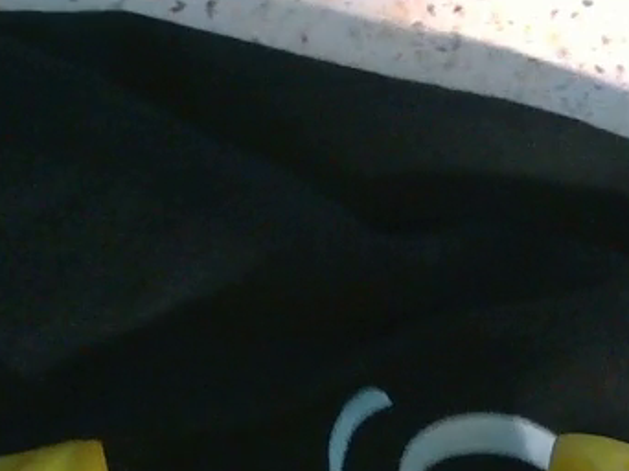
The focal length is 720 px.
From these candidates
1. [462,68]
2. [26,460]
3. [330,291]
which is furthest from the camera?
[462,68]

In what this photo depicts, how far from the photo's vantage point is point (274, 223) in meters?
0.105

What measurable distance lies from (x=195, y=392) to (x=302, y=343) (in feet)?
0.059

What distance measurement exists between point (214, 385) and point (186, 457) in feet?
0.033

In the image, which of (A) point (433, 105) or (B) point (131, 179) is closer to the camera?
(B) point (131, 179)

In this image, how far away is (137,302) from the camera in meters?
0.096

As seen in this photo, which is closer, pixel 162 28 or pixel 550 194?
pixel 162 28

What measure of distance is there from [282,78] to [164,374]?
0.155ft

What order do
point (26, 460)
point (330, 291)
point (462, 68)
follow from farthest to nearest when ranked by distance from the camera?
point (462, 68) > point (330, 291) > point (26, 460)

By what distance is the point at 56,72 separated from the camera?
9.0 centimetres

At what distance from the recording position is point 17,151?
0.087 meters

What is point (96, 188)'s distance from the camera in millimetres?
93

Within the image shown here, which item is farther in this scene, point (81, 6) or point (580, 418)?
point (580, 418)

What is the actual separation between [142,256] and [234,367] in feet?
0.068

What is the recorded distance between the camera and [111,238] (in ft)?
0.308

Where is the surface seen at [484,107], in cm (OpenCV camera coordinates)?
(3.2, -2.4, 13.3)

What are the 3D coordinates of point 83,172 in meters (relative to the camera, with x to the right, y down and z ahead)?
(-0.030, -0.008, 0.092)

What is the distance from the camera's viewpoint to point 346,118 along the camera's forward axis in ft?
0.382

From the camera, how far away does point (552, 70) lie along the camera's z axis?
0.144 metres

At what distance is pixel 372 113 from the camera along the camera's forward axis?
0.119m

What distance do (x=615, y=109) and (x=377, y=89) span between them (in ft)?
0.221

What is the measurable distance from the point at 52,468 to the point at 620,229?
12.0cm

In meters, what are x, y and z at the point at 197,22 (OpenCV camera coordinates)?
(-0.017, -0.031, 0.102)
